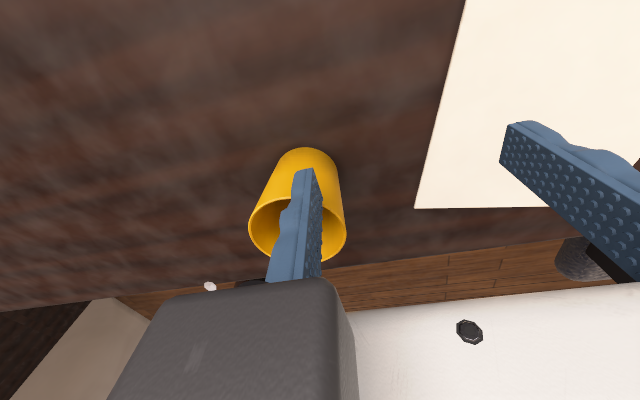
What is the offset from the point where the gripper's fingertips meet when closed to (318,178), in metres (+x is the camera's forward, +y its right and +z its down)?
(0.033, -0.001, -0.005)

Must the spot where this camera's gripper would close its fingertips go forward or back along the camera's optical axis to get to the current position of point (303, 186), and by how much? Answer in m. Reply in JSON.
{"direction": "back", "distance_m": 0.020}

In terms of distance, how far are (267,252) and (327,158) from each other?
94 millimetres

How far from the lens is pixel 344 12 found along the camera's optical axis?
15.1 centimetres

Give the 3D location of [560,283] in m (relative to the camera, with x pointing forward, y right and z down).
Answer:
(1.592, 1.639, 0.569)

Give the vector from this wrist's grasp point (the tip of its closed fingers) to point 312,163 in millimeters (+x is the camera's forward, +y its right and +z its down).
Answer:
(49, -6, -18)

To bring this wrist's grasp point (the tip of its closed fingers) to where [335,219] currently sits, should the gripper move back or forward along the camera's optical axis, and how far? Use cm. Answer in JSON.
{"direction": "forward", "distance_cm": 6.2}

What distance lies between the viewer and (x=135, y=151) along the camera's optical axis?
0.222 meters

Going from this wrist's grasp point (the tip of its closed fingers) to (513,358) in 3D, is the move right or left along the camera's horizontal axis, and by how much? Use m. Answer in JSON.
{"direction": "right", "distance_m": 0.033}

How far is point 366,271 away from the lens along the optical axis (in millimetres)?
1603

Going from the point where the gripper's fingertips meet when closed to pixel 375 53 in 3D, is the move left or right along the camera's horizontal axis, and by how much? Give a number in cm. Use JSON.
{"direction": "right", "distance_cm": 3.9}

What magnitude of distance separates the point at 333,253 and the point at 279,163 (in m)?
0.088

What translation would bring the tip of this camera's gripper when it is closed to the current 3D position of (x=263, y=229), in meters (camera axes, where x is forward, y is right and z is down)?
(0.051, -0.045, 0.034)

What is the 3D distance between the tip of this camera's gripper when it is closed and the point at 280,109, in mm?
90

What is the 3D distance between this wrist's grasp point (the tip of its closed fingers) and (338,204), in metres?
0.034

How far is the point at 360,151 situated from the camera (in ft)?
0.694

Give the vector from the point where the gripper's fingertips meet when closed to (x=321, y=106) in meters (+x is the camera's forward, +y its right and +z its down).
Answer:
(0.052, 0.002, -0.065)

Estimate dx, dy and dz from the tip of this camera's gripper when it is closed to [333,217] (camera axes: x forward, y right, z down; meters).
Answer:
(0.067, 0.012, 0.026)

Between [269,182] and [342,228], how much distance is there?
65mm

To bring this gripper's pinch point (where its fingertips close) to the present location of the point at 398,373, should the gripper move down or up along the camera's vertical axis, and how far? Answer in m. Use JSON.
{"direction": "down", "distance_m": 0.041}
